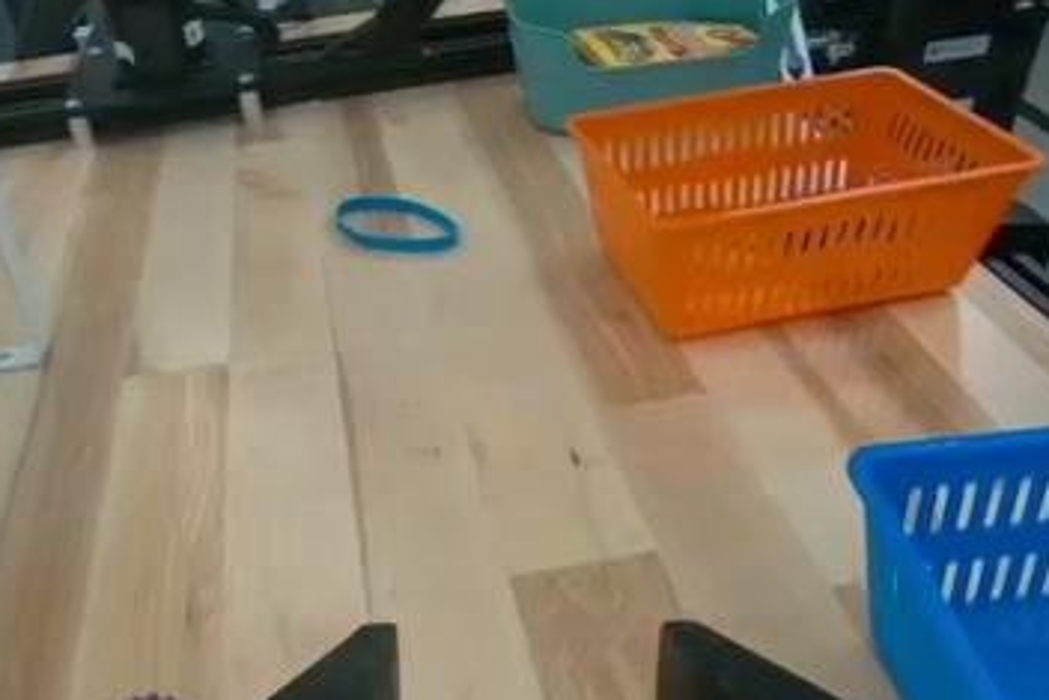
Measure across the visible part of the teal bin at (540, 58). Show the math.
Actual size ≈ 15.5 cm
Opposite edges: (517, 60), (796, 13)
Size in pixels = √((796 - 517)² + (60 - 13)²) = 283 px
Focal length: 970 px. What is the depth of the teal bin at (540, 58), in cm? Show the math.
Distance from the camera = focal length × actual size / size in pixels = 970 × 15.5 / 283 = 53.1 cm
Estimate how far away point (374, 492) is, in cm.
32.9
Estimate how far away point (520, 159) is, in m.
0.530
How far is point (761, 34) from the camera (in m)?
0.519
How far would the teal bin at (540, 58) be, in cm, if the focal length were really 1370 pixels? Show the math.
Distance from the camera = focal length × actual size / size in pixels = 1370 × 15.5 / 283 = 75.0 cm
